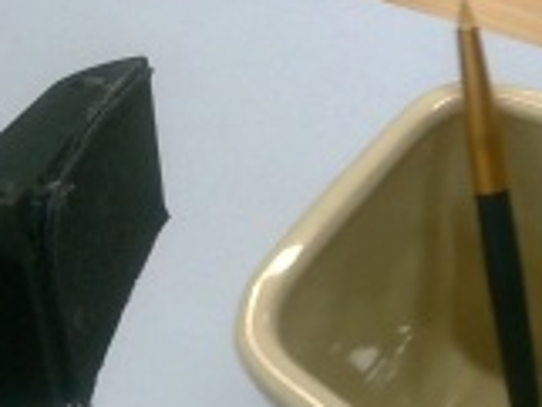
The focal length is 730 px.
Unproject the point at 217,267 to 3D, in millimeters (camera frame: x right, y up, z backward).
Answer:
(-19, -24, -285)

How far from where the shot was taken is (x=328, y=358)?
0.541 ft

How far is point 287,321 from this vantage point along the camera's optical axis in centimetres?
14.2

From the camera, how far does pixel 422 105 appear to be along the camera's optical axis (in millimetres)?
156

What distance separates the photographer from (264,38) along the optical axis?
0.365 metres

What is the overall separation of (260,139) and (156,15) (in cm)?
12.7

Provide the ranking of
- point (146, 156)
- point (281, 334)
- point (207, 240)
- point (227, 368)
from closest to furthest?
1. point (146, 156)
2. point (281, 334)
3. point (227, 368)
4. point (207, 240)

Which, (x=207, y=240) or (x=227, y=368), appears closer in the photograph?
(x=227, y=368)

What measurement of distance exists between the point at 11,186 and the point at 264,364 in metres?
0.069

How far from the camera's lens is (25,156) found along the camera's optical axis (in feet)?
0.258

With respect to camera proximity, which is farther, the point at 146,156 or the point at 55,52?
the point at 55,52

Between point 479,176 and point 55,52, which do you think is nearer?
point 479,176

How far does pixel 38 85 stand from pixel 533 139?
11.87 inches

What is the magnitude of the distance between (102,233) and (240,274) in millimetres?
196

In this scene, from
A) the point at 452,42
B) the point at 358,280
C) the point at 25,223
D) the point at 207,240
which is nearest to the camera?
the point at 25,223

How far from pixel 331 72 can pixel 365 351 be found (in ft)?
0.593

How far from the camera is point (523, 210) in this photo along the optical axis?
17.4 centimetres

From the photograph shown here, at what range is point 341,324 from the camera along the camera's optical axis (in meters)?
0.164

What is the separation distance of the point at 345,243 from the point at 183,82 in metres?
0.229

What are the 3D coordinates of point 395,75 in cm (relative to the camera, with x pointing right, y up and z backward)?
(5.6, 5.7, -31.9)

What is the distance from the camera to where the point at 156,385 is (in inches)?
10.35

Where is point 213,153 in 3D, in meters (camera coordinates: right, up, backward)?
(-0.024, 0.022, -0.324)

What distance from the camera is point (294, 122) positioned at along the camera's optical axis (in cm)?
32.1
